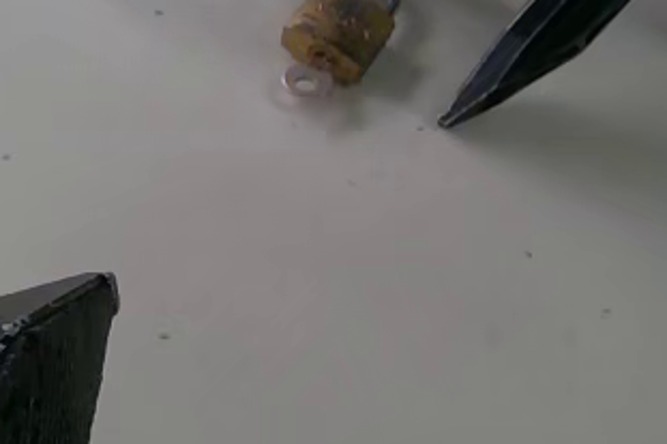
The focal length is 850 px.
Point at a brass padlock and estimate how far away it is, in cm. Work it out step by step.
Pixel: (342, 24)
Endpoints: (302, 7), (374, 61)
Span in the image = √((374 - 302)² + (61 - 7)²) = 90 px
Real span ≈ 2.4 cm
Depth = focal length × real span / span in the image = 850 × 2.4 / 90 = 22.7 cm
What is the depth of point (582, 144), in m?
0.226
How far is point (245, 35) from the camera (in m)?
0.226
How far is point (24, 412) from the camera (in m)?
0.074
